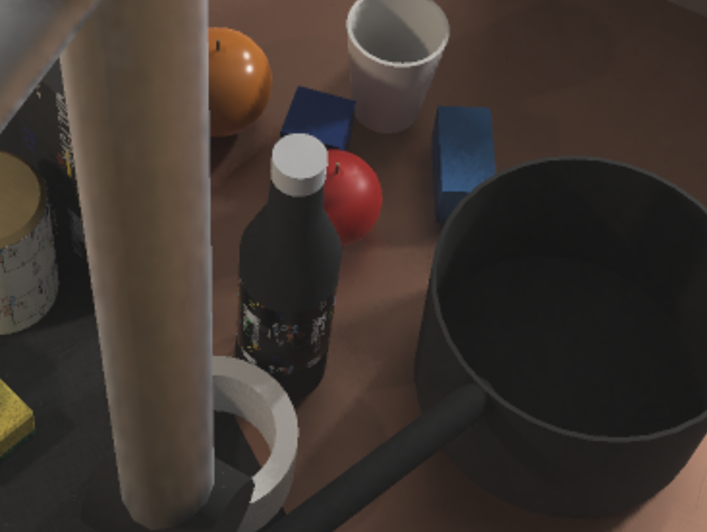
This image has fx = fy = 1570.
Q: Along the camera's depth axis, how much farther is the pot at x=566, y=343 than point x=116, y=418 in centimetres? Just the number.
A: 40.0
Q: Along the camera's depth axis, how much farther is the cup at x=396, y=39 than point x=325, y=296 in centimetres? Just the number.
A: 20.7
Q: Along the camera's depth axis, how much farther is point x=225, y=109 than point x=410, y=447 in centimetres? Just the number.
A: 20.6
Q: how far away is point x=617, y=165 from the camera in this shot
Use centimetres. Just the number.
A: 100.3
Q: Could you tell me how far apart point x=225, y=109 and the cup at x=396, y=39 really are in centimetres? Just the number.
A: 14.3
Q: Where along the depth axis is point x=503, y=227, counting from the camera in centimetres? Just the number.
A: 104.9
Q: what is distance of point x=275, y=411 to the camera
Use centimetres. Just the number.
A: 96.5
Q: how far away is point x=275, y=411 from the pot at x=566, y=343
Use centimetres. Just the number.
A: 21.5
